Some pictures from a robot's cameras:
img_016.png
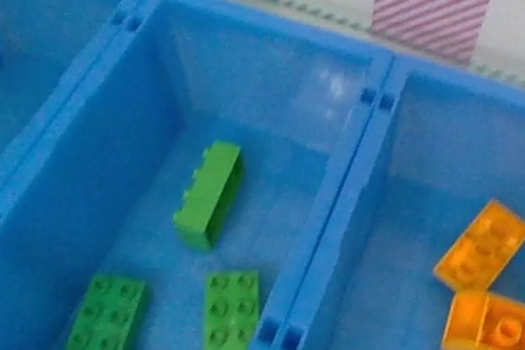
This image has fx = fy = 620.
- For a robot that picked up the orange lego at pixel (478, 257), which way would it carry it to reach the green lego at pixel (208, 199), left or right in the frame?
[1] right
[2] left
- 2
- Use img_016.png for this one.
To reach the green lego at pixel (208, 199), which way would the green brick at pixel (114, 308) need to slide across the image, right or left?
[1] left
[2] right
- 2
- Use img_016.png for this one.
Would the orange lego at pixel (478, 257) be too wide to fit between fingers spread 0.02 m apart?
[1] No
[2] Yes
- 2
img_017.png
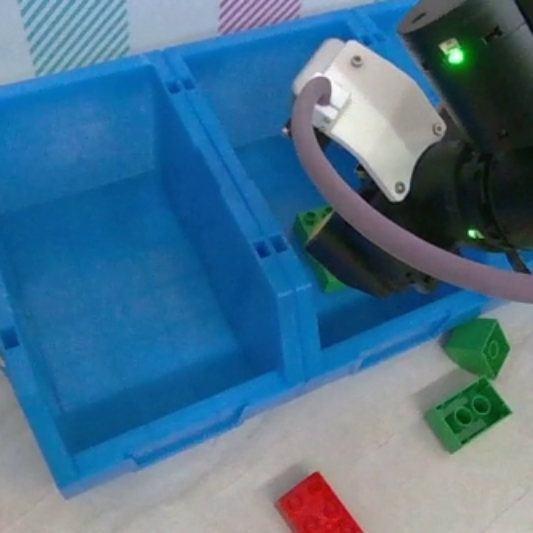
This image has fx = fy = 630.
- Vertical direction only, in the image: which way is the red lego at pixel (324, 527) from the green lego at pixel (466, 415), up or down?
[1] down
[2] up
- 1
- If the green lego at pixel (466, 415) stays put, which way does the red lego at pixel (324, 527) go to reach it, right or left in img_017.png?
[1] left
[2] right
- 2
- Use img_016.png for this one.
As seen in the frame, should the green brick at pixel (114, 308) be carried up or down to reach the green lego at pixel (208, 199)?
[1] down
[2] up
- 2
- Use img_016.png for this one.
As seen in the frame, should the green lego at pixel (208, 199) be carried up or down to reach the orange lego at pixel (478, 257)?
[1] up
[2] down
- 2
